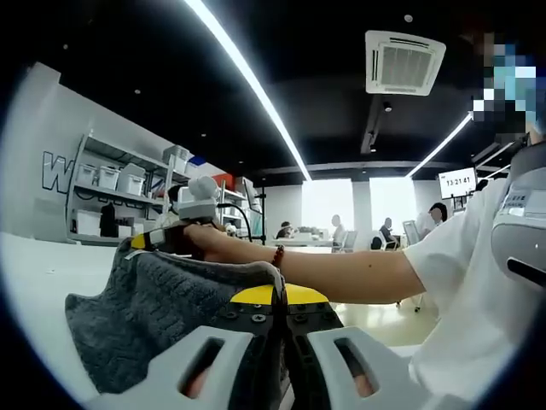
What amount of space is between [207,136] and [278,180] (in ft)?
10.698

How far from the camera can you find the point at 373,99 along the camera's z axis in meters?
2.305

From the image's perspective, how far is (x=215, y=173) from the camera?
15.160 feet

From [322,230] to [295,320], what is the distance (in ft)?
12.416

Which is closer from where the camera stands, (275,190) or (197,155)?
(197,155)

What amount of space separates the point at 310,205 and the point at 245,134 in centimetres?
345.2

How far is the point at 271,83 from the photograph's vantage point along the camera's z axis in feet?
7.332

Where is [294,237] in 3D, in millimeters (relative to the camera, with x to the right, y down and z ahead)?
(382, 653, 3612)

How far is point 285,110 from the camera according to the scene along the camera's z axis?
9.541ft

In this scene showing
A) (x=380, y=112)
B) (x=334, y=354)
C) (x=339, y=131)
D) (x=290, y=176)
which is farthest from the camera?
(x=290, y=176)

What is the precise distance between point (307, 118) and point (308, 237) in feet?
7.503

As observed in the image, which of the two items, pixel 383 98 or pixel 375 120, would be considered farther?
pixel 375 120

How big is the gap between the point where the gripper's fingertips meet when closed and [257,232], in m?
2.206

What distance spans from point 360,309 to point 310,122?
331.3cm

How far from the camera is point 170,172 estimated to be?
2384 millimetres

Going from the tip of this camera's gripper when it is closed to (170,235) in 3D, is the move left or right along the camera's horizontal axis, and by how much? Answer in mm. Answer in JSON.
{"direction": "left", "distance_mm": 163}

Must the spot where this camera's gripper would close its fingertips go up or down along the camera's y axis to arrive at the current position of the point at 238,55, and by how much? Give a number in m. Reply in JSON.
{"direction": "up", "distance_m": 1.526}

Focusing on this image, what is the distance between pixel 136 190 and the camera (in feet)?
5.936

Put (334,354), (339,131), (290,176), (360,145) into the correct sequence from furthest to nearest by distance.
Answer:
(290,176)
(360,145)
(339,131)
(334,354)

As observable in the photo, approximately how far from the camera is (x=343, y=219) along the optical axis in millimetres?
5646

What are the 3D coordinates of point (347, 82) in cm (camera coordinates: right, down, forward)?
(105.8, -180.3, 205.1)

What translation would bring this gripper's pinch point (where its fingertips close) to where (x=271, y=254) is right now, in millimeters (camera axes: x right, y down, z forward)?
(-3, 12, 99)

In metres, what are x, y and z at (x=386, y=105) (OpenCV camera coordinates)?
(1.632, -1.470, 1.999)

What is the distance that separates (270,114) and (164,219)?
196.1 centimetres

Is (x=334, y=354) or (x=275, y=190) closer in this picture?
(x=334, y=354)

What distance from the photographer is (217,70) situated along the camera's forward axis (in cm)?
180.5

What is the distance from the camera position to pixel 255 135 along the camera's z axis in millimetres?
3560
